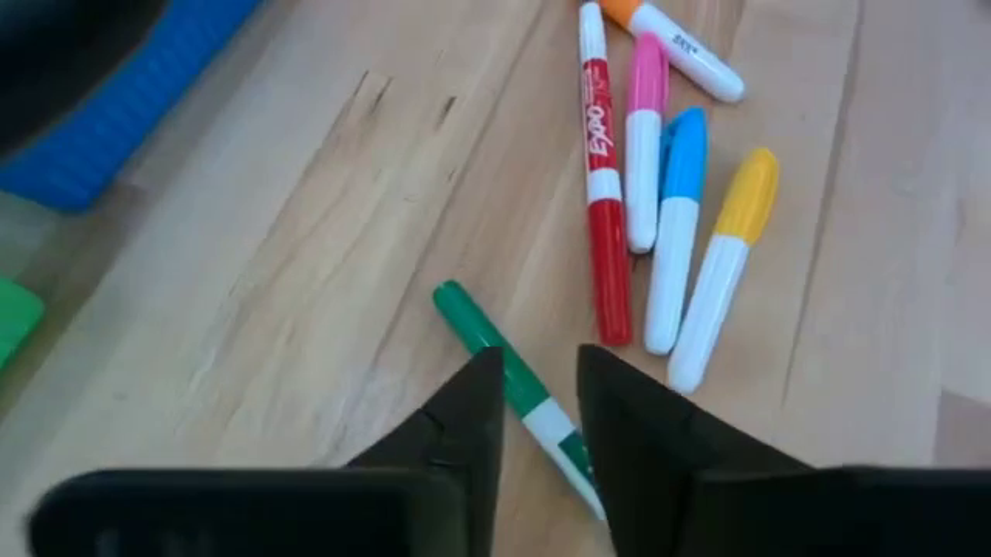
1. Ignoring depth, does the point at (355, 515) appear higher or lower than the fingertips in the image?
lower
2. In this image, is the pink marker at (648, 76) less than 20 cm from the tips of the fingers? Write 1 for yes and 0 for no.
1
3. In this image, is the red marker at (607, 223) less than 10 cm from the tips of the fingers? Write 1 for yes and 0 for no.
1
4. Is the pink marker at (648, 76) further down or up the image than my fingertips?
up
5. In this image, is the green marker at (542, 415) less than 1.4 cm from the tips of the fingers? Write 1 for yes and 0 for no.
0
